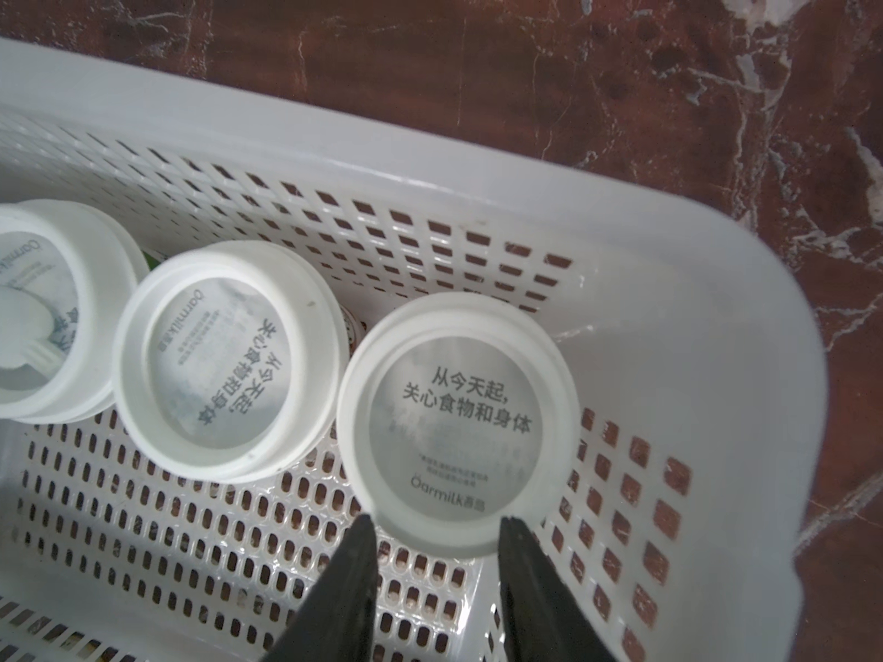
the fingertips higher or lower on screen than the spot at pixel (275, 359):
Lower.
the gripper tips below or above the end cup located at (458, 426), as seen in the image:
Below.
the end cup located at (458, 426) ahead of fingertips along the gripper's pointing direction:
2.1 centimeters.
